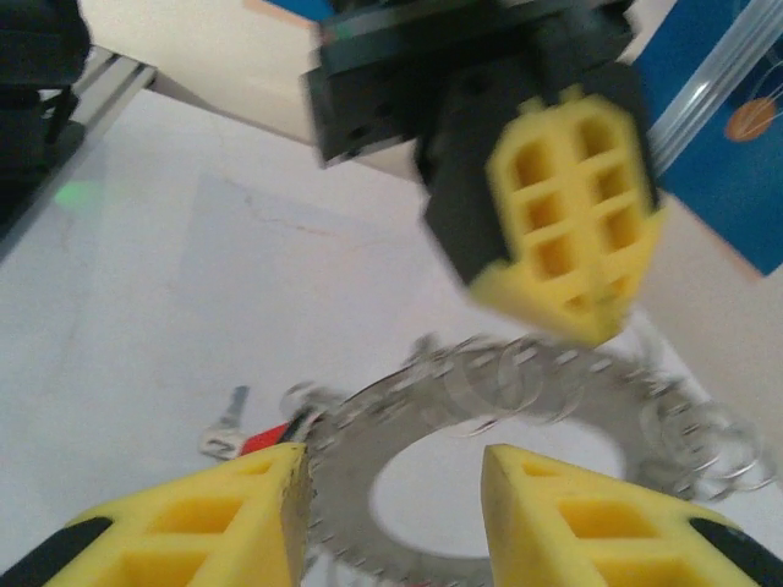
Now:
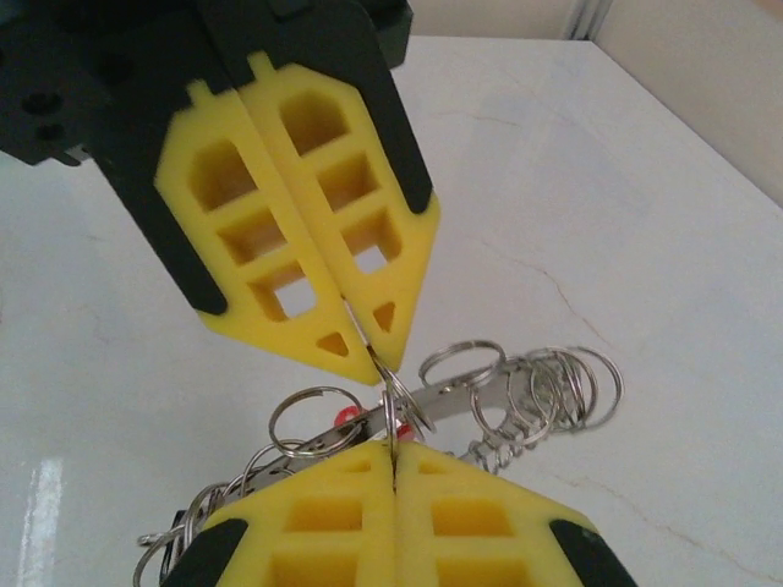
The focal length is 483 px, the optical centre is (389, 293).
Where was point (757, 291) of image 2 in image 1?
[723, 505]
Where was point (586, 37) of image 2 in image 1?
hidden
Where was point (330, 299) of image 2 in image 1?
moved
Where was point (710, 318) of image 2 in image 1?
hidden
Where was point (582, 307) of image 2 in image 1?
hidden
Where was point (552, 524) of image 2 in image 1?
on the gripper
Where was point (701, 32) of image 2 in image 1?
[687, 270]
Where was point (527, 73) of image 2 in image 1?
hidden
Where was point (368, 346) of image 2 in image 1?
moved
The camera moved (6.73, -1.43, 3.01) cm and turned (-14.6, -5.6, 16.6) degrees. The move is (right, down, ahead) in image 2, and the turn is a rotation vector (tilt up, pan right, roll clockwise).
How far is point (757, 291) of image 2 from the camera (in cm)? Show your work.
In image 1: (723, 505)
Lens distortion: small
Without the rotation = (723, 505) rotated by (14.6, 5.6, -16.6) degrees = (809, 272)
Parallax in x = 809 − 757 = 52 px
Pixels from centre = 809 − 389 = 420 px
Depth = (focal length × move right − pixels from centre × move ahead) / parallax = (483 × 6.73 − 420 × 3.01) / 52 = (3250.59 − 1264.2) / 52 = 1986.39 / 52 = 38.2 cm
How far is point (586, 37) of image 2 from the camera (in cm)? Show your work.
In image 1: hidden, so can't triangulate
Depth ≈ 72.5 cm
